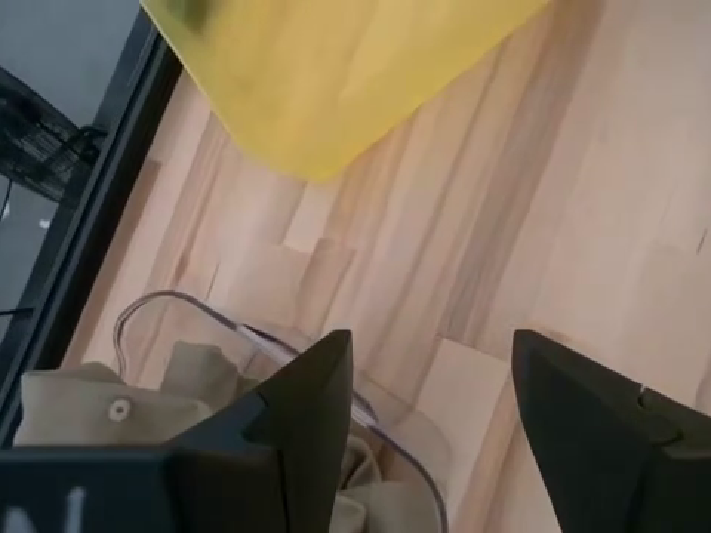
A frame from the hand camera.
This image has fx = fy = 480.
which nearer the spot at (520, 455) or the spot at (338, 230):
the spot at (520, 455)
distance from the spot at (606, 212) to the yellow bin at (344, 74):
18.9 centimeters
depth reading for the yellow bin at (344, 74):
32.4 centimeters
